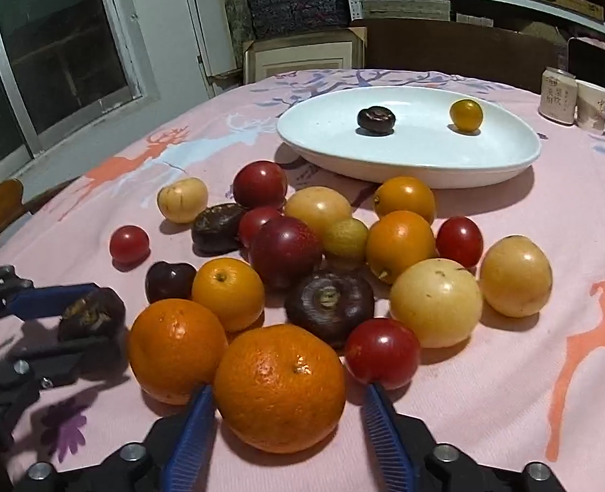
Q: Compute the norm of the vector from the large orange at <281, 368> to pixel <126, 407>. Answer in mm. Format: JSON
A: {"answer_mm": 86}
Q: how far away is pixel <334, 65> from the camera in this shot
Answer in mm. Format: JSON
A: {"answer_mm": 1358}
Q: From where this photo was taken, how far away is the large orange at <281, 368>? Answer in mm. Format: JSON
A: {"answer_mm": 100}
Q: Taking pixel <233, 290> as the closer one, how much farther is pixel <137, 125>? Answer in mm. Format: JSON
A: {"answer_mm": 1139}
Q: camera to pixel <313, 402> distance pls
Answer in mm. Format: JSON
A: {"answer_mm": 94}
